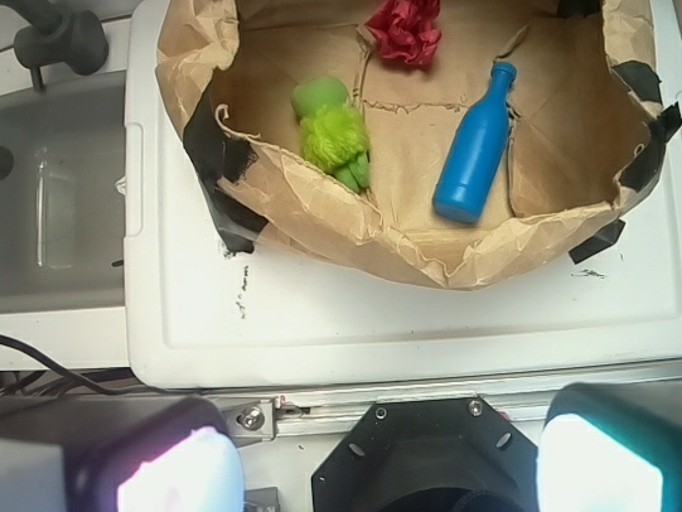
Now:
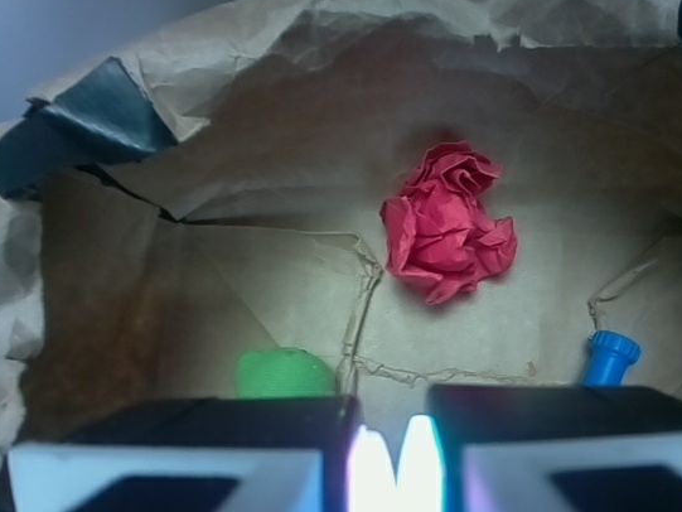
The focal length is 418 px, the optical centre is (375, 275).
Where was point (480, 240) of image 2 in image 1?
[428, 19]
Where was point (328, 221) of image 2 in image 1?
[335, 22]
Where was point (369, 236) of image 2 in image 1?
[362, 30]
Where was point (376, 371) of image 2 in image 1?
[374, 105]
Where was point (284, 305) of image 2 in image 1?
[314, 75]
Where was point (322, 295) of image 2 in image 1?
[336, 67]
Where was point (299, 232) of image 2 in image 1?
[318, 31]
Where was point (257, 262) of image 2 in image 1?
[293, 51]
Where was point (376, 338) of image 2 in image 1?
[372, 89]
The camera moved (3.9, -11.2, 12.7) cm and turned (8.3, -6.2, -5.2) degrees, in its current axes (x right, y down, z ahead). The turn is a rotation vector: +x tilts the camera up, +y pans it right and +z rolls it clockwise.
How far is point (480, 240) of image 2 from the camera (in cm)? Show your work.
Match in image 1: (428, 19)
Lens distortion: too large to triangulate
Depth ≈ 15.8 cm
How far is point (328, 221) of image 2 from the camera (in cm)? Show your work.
Match in image 1: (335, 22)
Lens distortion: too large to triangulate
Depth ≈ 18.1 cm
